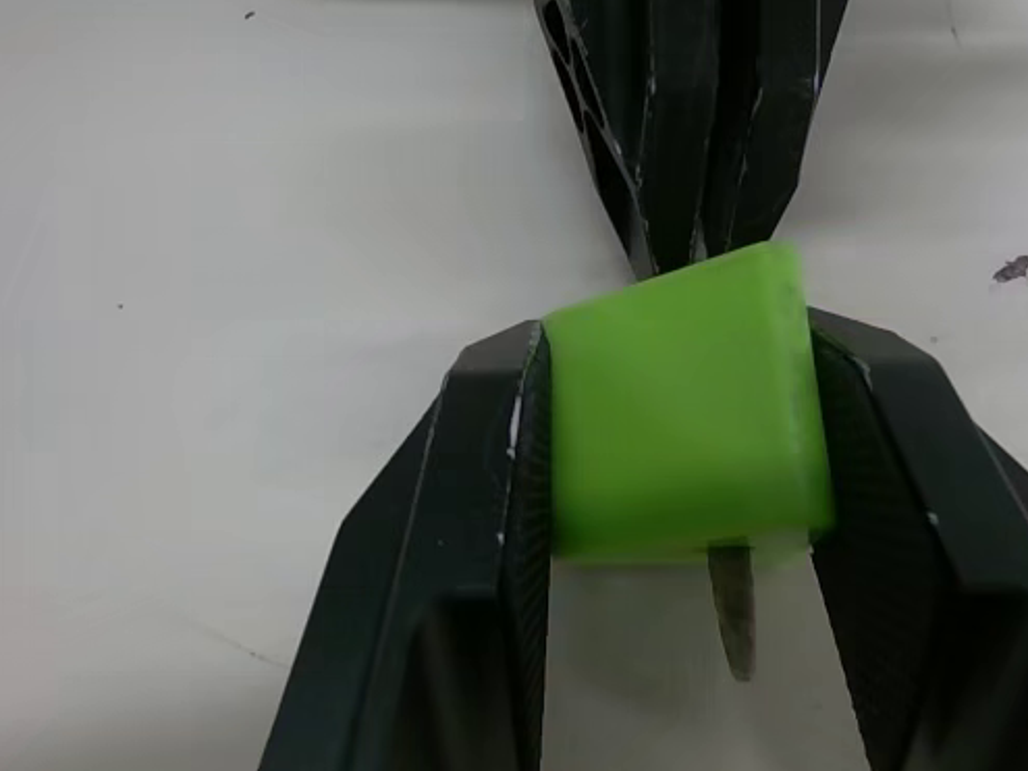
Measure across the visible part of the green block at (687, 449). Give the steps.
Actual span ≈ 2.8 cm
Endpoints: (672, 275), (696, 550)
Span in pixels = √((696 − 672)² + (550 − 275)²) = 276 px
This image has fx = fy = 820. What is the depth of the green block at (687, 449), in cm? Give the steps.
Depth = focal length × actual span ÷ span in pixels = 820 × 2.8 ÷ 276 = 8.3 cm
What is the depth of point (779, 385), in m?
0.076
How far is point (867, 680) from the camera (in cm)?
7.2
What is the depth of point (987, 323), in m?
0.112
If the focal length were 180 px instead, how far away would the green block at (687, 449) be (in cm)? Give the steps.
Depth = focal length × actual span ÷ span in pixels = 180 × 2.8 ÷ 276 = 1.8 cm
